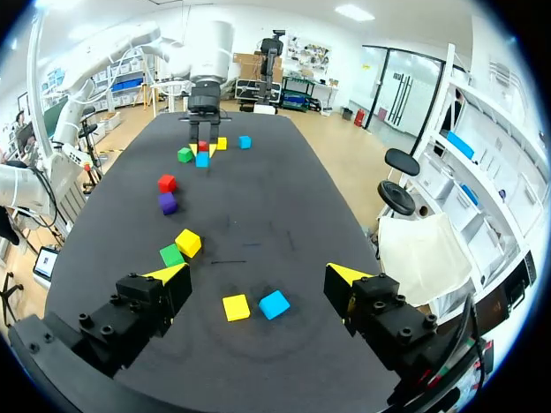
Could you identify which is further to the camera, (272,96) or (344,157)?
(272,96)

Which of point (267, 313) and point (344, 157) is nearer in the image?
point (267, 313)

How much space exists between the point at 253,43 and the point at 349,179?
11.585 feet

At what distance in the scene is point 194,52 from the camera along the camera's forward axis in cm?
30.1

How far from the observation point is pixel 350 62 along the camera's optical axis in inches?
137.39

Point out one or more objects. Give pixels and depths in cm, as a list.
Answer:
- blue cube (274, 304): 22.8 cm
- yellow cube (237, 306): 21.6 cm

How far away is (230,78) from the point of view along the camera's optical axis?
3248mm

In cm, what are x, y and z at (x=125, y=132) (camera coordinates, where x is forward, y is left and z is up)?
(202.9, 230.4, 113.6)

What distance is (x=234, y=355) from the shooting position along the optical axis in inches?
7.33

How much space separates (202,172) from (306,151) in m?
0.367

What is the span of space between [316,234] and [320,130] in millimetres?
3180

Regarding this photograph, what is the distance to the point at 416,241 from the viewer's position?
2.866 feet

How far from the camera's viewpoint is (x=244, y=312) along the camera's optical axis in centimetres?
21.4

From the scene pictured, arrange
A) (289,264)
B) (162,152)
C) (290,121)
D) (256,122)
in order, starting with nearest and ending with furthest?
(289,264) < (162,152) < (256,122) < (290,121)

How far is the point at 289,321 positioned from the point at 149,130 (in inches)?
31.18

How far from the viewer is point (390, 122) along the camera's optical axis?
3380 millimetres

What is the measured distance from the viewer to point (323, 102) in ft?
13.494

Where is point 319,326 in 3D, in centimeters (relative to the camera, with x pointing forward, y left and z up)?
(23.7, -6.9, -18.2)
